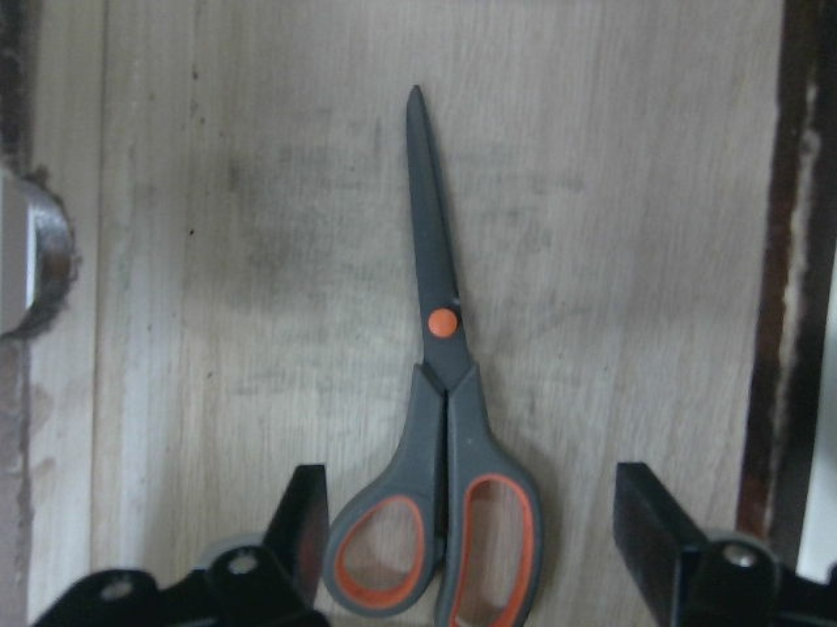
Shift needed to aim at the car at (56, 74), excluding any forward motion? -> I can't tell, because I don't see any car.
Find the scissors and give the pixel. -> (444, 379)
